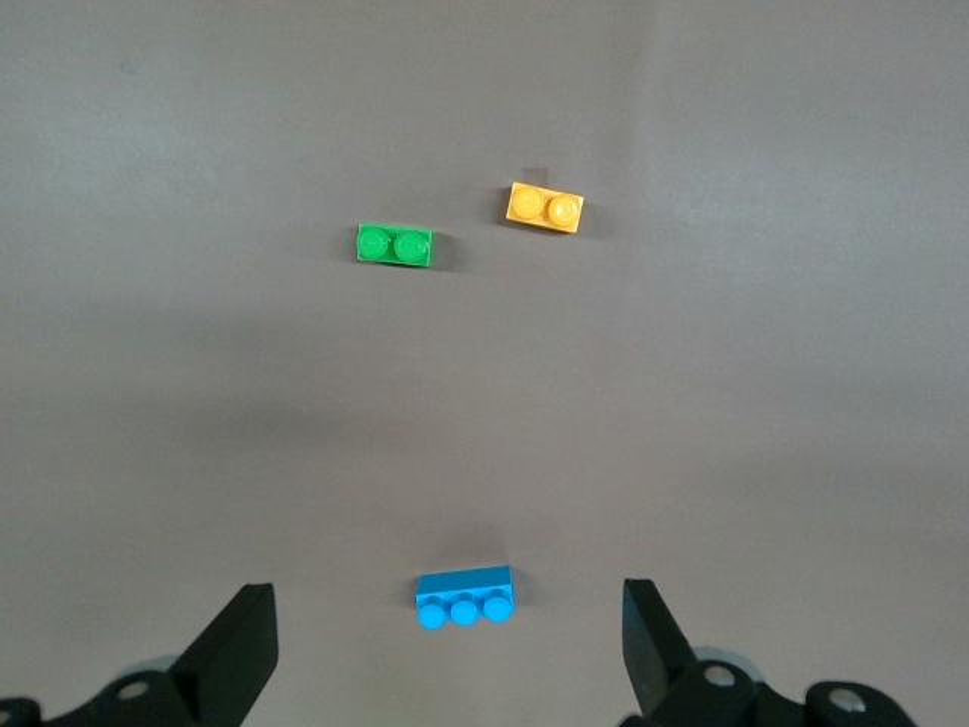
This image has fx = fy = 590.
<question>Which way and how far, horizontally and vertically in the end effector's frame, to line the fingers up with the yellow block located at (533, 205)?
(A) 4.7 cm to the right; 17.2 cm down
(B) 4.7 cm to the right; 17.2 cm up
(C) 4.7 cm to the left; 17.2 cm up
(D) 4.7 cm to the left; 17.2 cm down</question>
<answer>B</answer>
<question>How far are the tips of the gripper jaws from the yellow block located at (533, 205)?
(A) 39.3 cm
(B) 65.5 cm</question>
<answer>A</answer>
